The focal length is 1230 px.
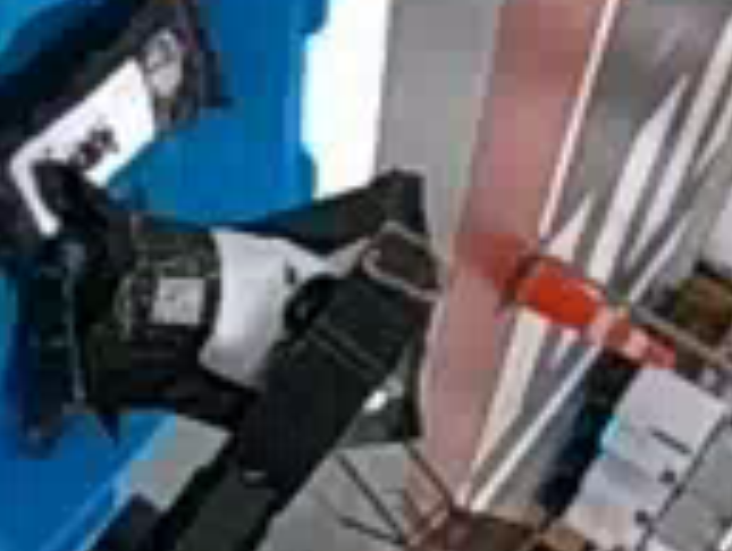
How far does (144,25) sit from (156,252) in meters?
0.14

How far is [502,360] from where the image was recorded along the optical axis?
19.166 feet

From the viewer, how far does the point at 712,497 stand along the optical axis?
9712 millimetres

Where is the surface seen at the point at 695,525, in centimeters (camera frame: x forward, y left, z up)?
(969.7, -262.0, -200.7)

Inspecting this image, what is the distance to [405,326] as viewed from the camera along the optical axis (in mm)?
360

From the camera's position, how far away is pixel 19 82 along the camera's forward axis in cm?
47.4

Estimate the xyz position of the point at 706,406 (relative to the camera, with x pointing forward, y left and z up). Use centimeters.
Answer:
(900.7, -248.8, -97.4)

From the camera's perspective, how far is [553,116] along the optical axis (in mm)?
4395

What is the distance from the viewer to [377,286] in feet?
1.18

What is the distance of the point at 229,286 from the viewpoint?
1.212ft

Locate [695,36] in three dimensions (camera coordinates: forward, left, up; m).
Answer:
(5.529, -1.430, 1.024)

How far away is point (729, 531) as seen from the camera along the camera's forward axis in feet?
31.80

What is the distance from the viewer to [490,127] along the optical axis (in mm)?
3839
